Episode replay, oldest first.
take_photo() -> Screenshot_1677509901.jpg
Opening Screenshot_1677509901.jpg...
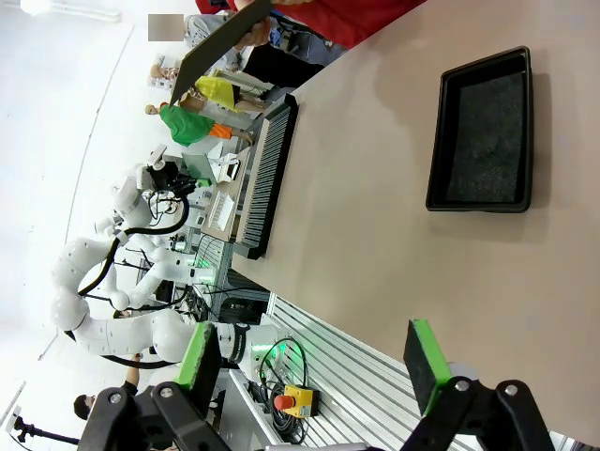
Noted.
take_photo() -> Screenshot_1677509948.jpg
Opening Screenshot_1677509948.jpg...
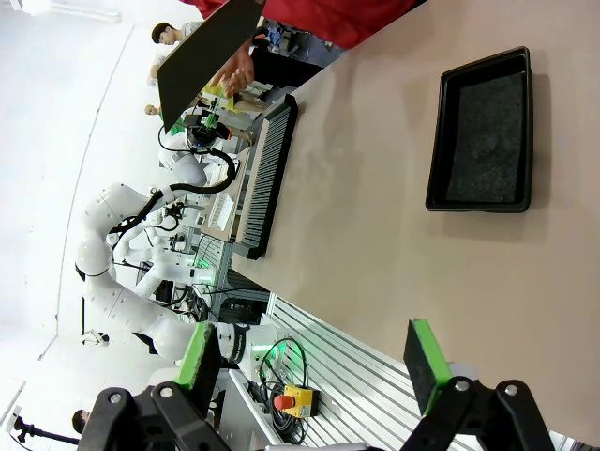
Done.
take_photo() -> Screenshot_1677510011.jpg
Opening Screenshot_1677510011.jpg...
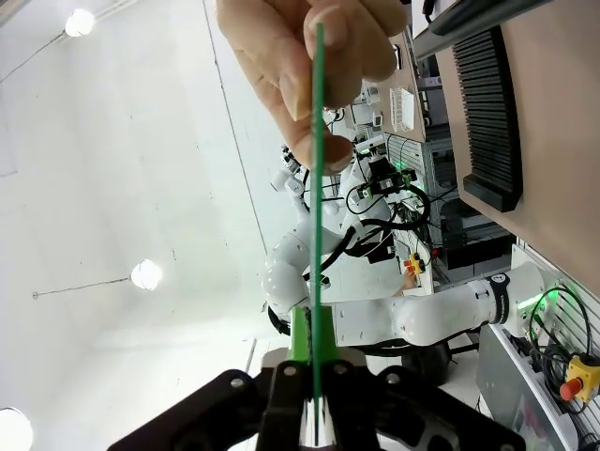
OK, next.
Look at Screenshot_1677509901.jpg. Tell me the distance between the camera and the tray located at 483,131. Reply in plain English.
It's roughly 341 millimeters from the lens.
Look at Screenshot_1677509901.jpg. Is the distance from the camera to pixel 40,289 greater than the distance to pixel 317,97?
yes
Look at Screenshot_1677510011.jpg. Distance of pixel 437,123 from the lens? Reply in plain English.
Maybe 1577 millimeters.
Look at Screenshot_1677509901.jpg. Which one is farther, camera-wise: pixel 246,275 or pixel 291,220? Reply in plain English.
Pixel 246,275, I'd say.
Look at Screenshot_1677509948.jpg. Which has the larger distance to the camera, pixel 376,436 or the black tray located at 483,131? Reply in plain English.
Pixel 376,436 is further.
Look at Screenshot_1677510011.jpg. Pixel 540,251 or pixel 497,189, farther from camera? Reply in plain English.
Pixel 497,189 lies farther out.
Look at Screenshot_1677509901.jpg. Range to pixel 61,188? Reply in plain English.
4230 millimeters.
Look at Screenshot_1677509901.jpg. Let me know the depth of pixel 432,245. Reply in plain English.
That's 405 millimeters.
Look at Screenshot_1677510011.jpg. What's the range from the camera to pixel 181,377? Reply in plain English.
Roughly 3781 millimeters from the viewpoint.
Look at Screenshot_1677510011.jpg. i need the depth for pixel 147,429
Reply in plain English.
Close to 79 millimeters.
